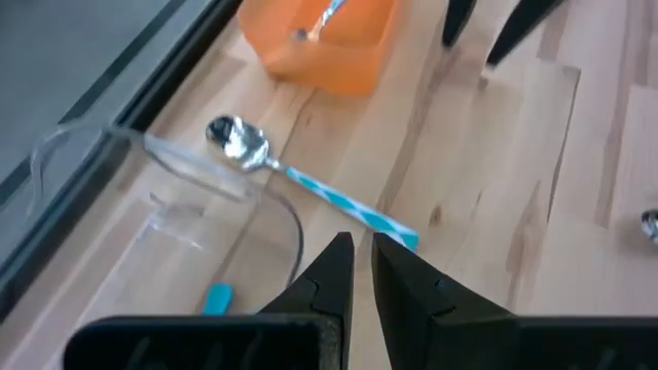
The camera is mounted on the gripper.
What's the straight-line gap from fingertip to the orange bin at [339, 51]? Approximately 19.8 cm.
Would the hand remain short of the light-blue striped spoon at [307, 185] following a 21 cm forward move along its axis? No.
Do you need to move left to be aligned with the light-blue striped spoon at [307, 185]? Yes.
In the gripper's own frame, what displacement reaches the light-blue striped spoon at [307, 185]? 3.0 cm left, then 3.6 cm down, then 16.2 cm forward.
